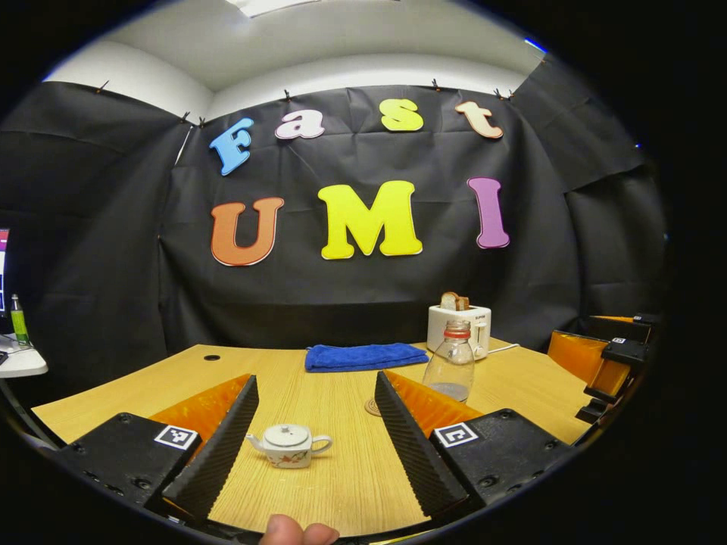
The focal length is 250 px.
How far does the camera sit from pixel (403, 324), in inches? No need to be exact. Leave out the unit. 30
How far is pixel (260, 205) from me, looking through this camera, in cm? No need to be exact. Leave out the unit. 82
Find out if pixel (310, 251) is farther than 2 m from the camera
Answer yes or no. no
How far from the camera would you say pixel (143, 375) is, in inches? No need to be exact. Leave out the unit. 14
